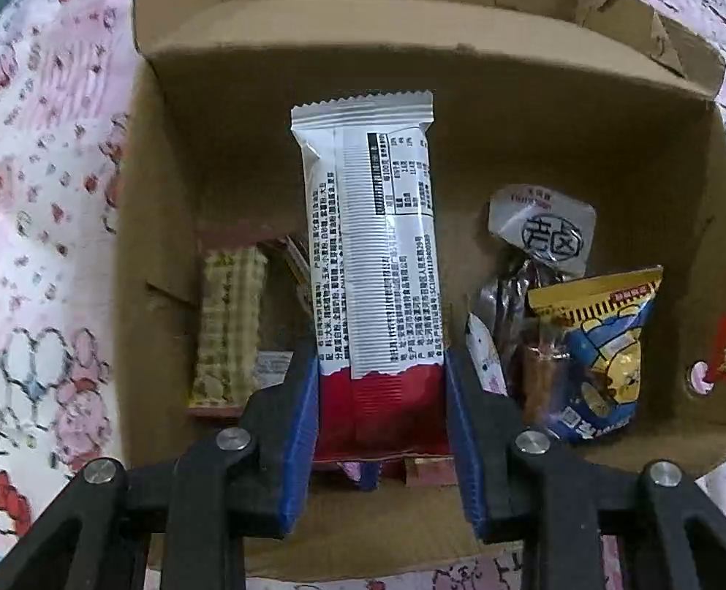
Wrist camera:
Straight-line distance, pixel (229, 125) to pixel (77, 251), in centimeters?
14.6 cm
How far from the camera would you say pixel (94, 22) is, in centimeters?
30.8 cm
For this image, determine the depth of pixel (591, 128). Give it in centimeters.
21.1 cm
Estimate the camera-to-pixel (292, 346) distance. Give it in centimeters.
21.8 cm
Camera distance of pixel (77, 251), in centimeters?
24.6 cm
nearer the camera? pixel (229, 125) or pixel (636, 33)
pixel (229, 125)
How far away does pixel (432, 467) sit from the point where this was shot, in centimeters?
20.4 cm
